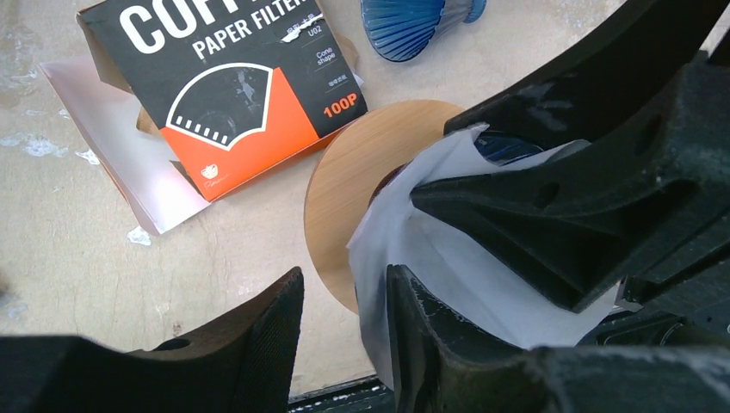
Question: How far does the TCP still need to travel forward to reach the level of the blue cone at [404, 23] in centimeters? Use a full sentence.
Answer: The forward distance from the fingertips along the gripper's pointing direction to the blue cone at [404, 23] is 22.6 centimetres.

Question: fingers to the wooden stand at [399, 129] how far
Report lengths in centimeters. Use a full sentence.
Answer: The straight-line distance between the gripper tips and the wooden stand at [399, 129] is 7.4 centimetres.

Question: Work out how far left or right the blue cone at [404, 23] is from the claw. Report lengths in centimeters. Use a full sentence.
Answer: Measured left/right from the fingertips, the blue cone at [404, 23] sits 3.5 centimetres right.

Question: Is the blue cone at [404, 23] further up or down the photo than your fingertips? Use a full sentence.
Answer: The blue cone at [404, 23] is further up in the photo.

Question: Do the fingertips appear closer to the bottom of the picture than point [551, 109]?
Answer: Yes.

